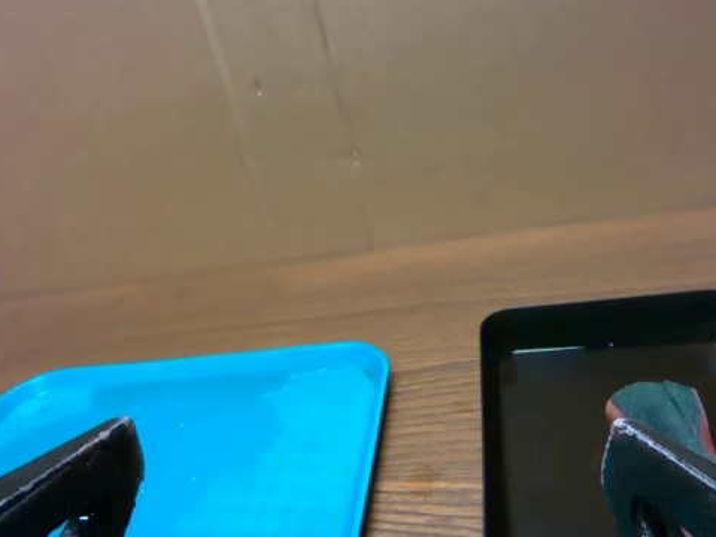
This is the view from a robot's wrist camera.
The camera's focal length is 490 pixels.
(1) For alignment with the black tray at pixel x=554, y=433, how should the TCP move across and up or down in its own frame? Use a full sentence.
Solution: Aligning the claw with the black tray at pixel x=554, y=433 in the tool frame takes 11.8 cm right and 15.6 cm down.
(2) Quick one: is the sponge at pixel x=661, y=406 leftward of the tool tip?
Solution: no
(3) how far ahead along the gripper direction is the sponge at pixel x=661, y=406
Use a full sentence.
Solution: Moving straight along its axis, the tool tip reaches the level of the sponge at pixel x=661, y=406 after 14.5 cm.
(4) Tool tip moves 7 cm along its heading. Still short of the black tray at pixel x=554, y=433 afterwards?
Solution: yes
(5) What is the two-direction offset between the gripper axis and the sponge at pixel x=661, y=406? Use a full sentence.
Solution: Aligning the claw with the sponge at pixel x=661, y=406 in the tool frame takes 16.5 cm right and 11.5 cm down.
